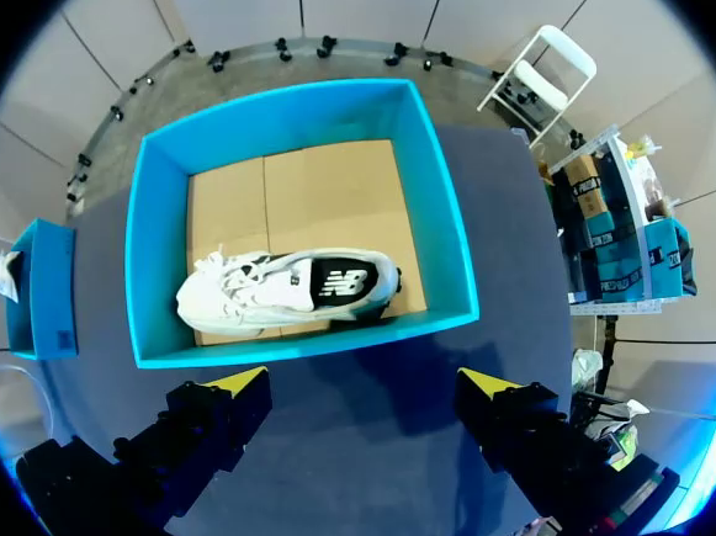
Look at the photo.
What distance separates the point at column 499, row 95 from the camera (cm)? 142.0 centimetres.
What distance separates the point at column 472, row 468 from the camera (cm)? 32.9 centimetres.
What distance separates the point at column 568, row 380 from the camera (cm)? 36.6 centimetres.
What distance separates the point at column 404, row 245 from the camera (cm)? 37.6 centimetres.
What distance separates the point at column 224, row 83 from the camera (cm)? 127.1 centimetres.
